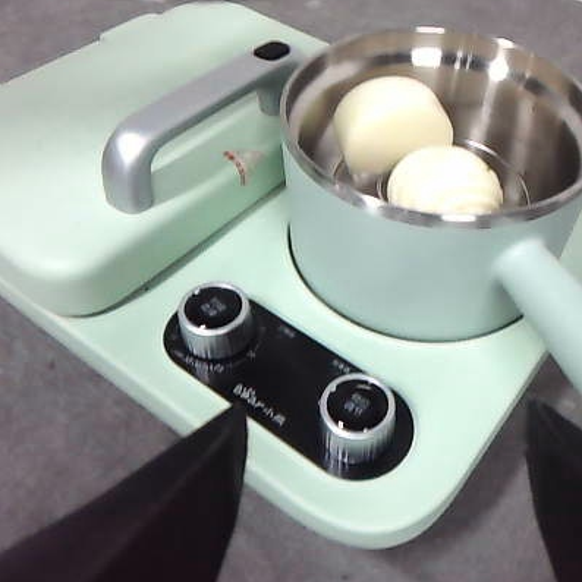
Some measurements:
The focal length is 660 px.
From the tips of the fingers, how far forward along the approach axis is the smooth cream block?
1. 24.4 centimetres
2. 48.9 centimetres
1

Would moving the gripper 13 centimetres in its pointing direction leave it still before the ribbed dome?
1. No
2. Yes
2

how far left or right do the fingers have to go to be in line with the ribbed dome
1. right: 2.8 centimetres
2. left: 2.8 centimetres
1

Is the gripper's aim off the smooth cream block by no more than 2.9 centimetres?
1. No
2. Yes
2

